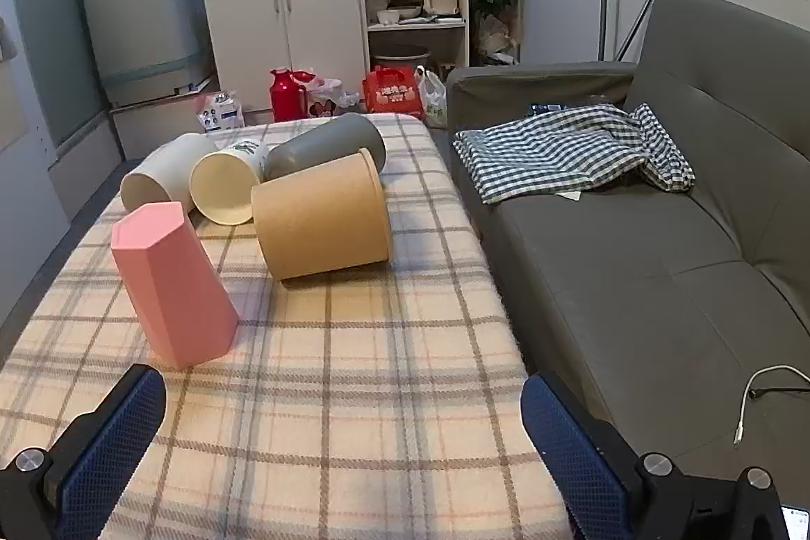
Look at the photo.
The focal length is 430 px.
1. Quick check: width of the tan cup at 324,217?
8.8 centimeters
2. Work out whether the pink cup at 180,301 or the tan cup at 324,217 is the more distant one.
the tan cup
